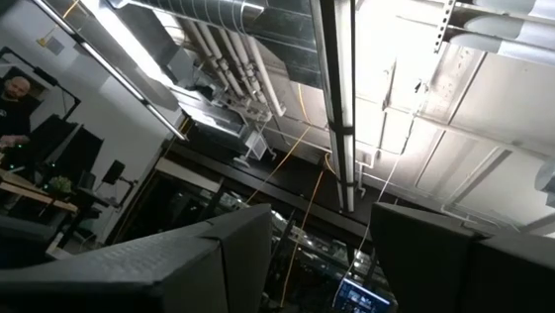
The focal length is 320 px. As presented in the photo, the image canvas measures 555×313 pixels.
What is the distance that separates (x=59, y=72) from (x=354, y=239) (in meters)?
4.43

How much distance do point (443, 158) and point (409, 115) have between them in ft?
2.68

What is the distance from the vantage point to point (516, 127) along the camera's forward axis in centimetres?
249.5

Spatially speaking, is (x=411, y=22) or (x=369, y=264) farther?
(x=369, y=264)

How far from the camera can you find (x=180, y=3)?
234.6cm

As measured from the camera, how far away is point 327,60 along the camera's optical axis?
5.700 feet

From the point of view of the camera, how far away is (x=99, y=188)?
4404mm

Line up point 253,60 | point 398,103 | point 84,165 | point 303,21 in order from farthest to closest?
point 84,165
point 253,60
point 398,103
point 303,21

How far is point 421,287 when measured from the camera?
3.10 inches

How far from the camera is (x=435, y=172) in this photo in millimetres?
3713

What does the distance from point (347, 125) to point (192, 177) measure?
12.711 ft

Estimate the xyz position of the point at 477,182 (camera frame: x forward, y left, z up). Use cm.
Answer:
(346.4, -224.7, -29.5)

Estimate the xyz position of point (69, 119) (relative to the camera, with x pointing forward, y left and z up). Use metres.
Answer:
(4.129, 2.596, 0.462)

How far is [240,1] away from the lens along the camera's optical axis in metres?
2.04

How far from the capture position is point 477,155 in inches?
120.87

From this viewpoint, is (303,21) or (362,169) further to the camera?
(362,169)

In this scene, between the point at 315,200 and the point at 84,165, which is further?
the point at 315,200

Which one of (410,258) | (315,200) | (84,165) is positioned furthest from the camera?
(315,200)

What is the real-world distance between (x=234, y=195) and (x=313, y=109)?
2243 millimetres

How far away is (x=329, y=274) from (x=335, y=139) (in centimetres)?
271.2

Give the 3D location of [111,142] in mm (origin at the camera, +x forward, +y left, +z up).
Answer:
(4710, 2378, 203)

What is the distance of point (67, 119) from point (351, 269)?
421.5 centimetres

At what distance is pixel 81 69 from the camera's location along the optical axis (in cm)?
411.8
